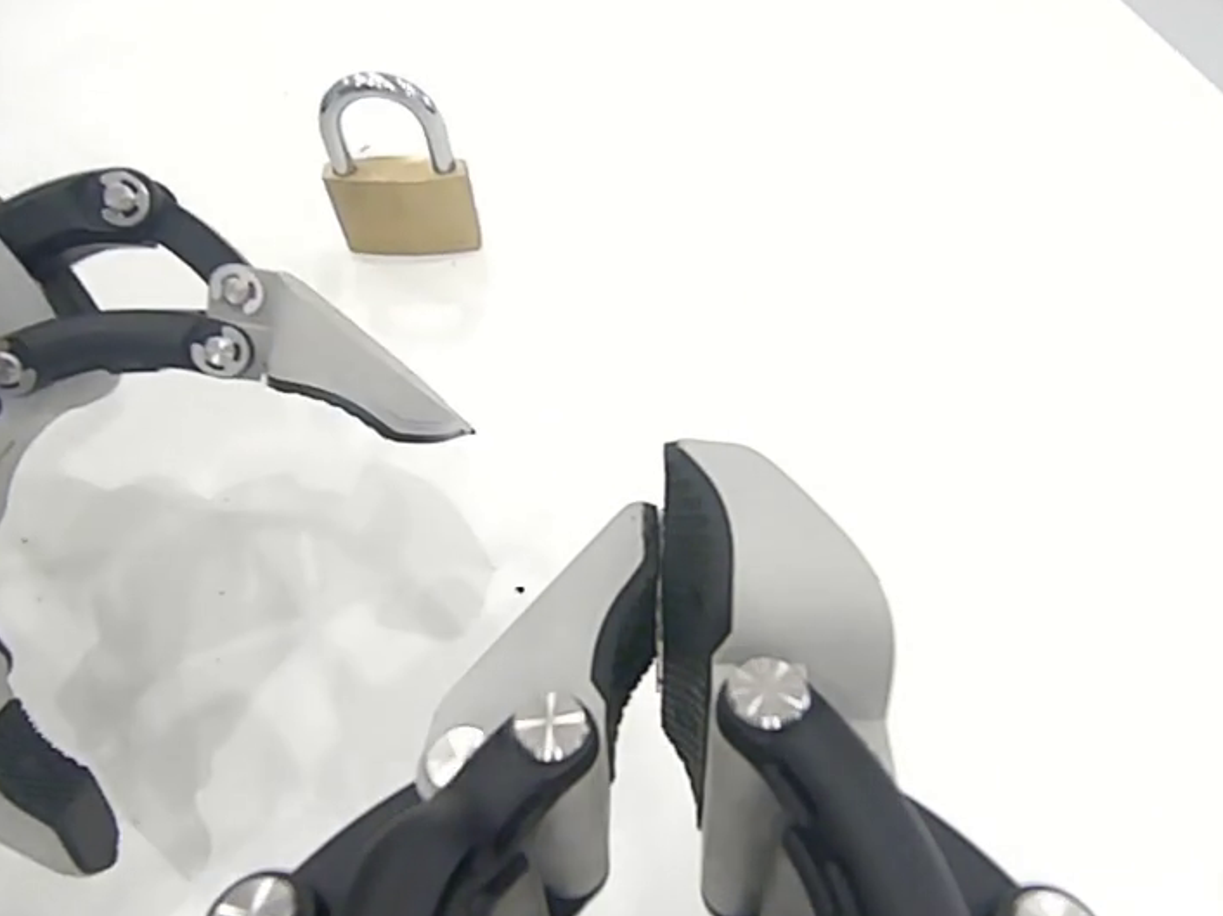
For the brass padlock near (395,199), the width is 0.042 m.
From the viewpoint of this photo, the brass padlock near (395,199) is 0.260 m away.
